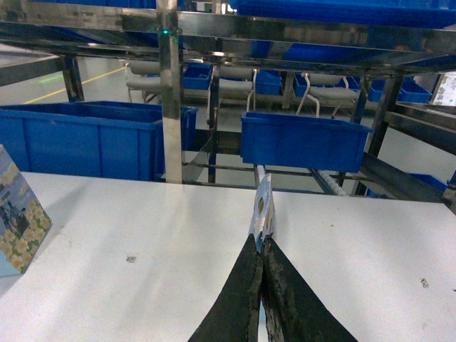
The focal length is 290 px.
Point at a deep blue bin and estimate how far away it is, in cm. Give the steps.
Position in the image: (276, 139)
Endpoints: (241, 137), (363, 147)
Span in the image = sqrt((363 - 241)^2 + (147 - 137)^2) = 122 px
Real span ≈ 44.8 cm
Depth = focal length * real span / span in the image = 290 * 44.8 / 122 = 106.5 cm
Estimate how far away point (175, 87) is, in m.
0.565
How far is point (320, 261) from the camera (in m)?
0.473
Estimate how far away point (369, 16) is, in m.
0.498
